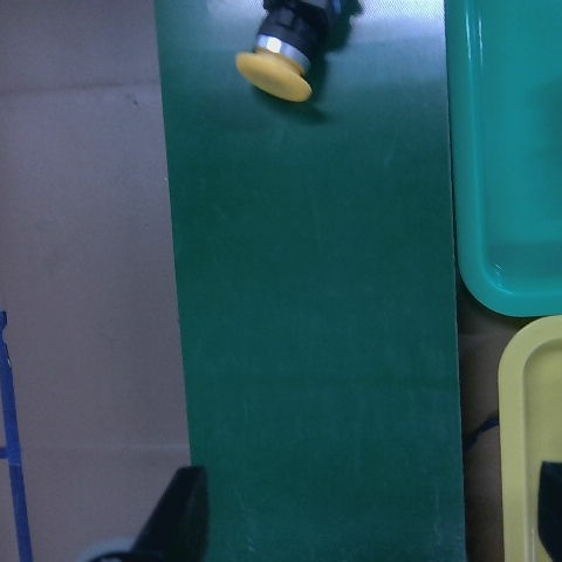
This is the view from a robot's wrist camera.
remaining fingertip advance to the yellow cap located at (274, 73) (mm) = 110
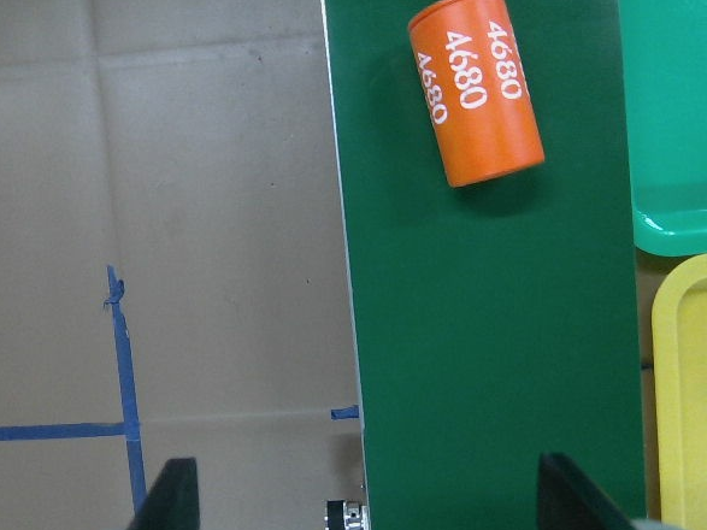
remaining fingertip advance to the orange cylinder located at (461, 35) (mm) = 106
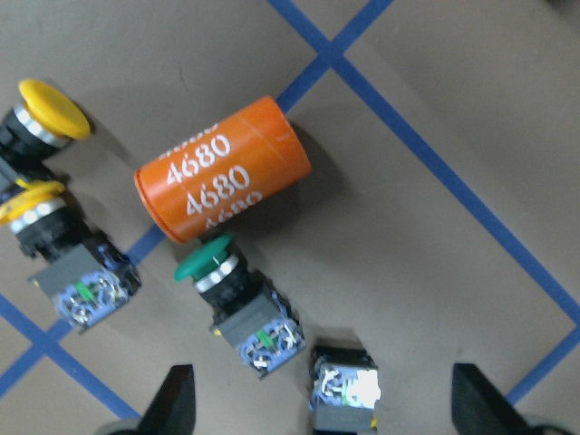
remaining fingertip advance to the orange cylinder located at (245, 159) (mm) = 49
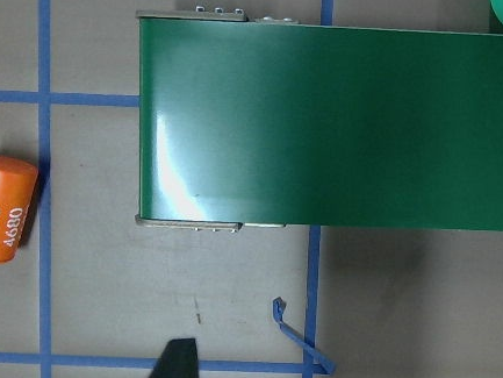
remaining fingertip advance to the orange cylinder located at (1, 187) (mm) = 274
